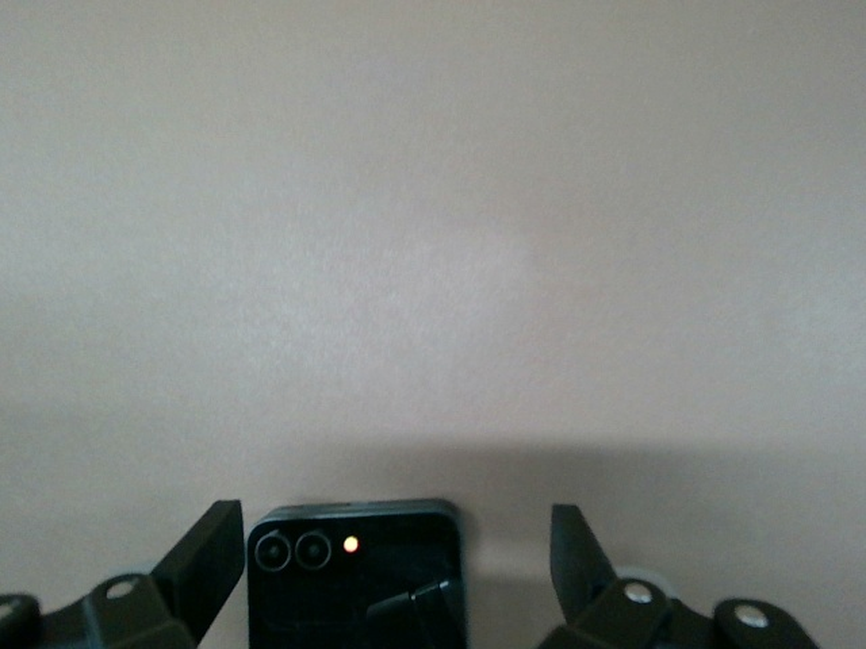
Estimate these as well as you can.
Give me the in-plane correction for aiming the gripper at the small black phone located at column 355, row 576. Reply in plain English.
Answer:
1.6 cm to the left and 2.3 cm down.
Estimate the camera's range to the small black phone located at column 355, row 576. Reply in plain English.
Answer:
About 17.0 cm.
